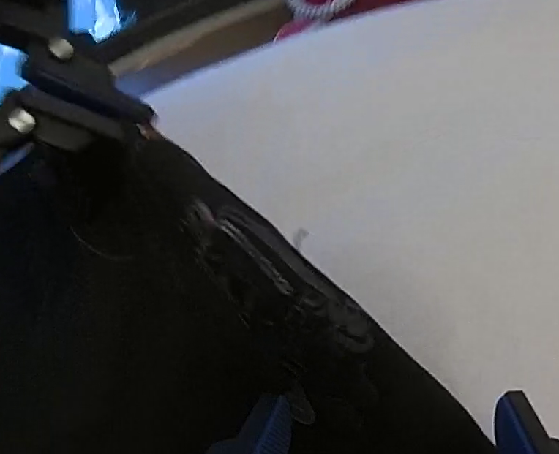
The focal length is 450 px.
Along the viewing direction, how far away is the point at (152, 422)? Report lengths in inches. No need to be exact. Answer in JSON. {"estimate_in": 7}
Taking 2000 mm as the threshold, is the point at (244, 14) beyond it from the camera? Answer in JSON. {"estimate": false}
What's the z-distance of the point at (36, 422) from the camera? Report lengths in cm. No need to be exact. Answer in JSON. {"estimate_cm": 19}
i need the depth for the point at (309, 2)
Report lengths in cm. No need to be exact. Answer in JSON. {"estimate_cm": 110}
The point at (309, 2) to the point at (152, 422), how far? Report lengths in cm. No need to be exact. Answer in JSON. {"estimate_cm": 115}
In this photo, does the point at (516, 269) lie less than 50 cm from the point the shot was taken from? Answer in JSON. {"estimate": true}
